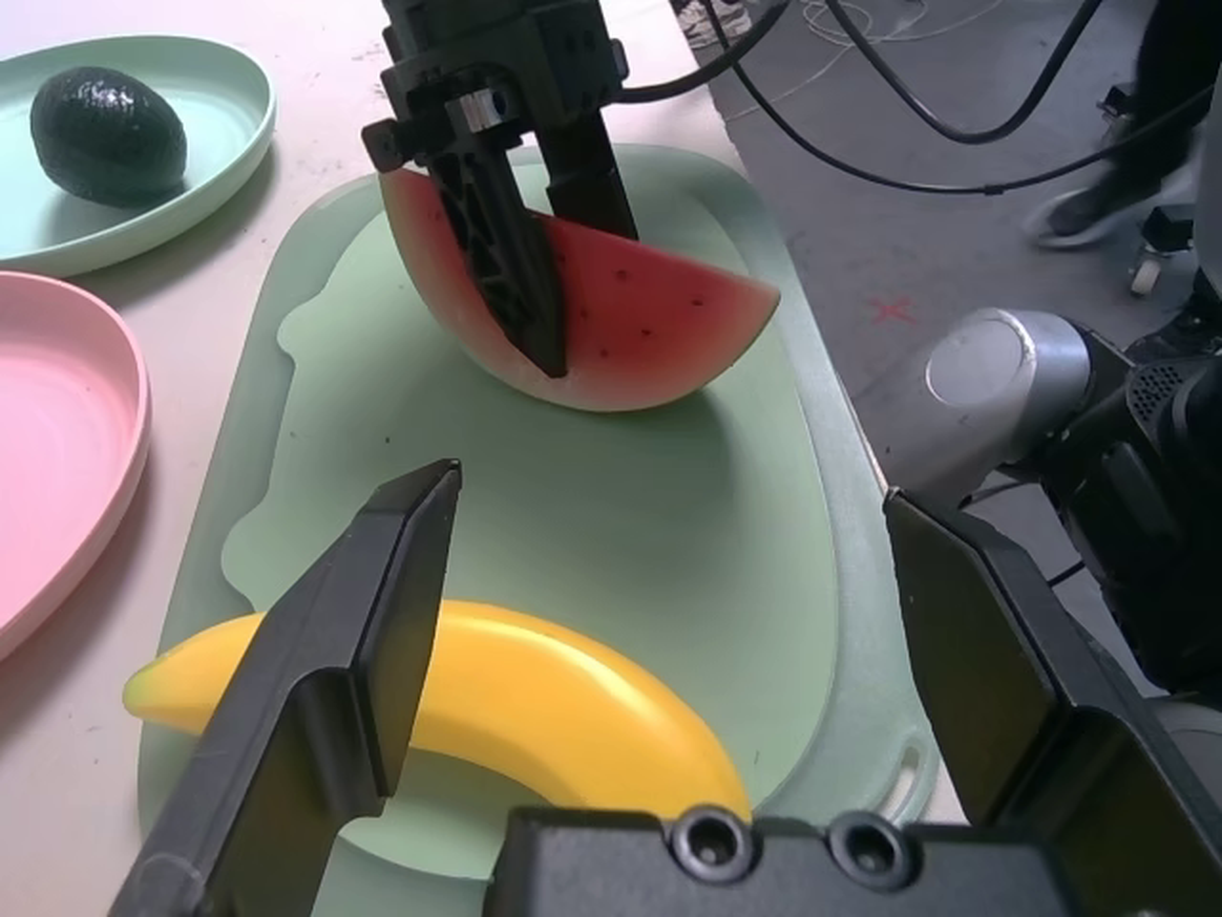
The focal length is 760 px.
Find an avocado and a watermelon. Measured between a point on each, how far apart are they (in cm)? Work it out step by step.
Avocado: pixel (107, 134), depth: about 31.3 cm
Watermelon: pixel (659, 323), depth: about 21.1 cm
Difference in the image plane: about 24.5 cm
Depth difference = 31.3 - 21.1 = 10.2 cm
Distance = sqrt(difference in the image plane^2 + depth difference^2) = sqrt(24.5^2 + 10.2^2) = 26.5 cm
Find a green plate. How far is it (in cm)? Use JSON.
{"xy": [218, 81], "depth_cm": 39.3}
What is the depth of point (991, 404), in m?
0.45
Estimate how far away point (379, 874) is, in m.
0.18
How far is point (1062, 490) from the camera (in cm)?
45.7
